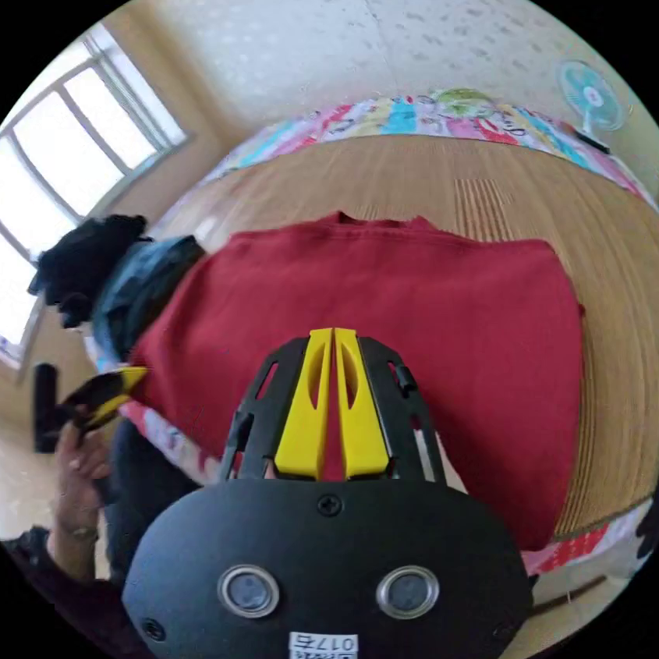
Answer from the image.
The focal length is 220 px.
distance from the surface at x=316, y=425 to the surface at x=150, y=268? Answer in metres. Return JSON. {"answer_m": 0.407}
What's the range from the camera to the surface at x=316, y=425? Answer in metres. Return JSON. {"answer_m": 0.069}
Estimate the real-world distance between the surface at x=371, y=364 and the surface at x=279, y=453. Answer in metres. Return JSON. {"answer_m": 0.052}
